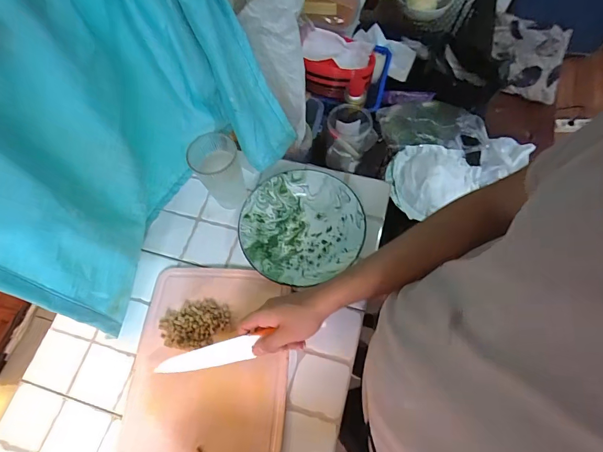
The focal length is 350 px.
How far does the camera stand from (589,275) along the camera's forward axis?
19.2 centimetres

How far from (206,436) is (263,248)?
0.953 feet

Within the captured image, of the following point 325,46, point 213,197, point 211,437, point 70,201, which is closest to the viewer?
point 70,201

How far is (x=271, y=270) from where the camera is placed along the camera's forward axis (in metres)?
0.579

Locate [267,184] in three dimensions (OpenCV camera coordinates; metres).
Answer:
(-0.062, -0.075, 0.640)

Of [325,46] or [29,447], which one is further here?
[325,46]

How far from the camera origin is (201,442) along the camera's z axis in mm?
501

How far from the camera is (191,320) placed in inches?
22.07

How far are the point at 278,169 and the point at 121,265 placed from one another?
30.6 cm

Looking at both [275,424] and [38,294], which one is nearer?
[38,294]

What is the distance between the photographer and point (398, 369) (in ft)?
1.059

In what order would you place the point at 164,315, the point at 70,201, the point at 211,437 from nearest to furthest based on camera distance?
1. the point at 70,201
2. the point at 211,437
3. the point at 164,315

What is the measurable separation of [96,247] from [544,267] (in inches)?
17.85

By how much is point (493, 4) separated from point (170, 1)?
1.671 m

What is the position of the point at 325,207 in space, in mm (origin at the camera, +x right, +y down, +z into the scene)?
(45, -34, 643)

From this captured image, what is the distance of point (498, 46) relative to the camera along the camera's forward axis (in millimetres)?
1253

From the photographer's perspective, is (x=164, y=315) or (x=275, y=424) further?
(x=164, y=315)

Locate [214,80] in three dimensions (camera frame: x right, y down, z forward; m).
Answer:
(-0.135, -0.227, 0.549)

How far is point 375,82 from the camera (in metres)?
0.961

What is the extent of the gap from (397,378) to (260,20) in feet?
1.841

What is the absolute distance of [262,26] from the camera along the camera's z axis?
1.911 feet

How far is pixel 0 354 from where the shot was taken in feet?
4.340

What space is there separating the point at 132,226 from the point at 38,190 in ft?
0.546
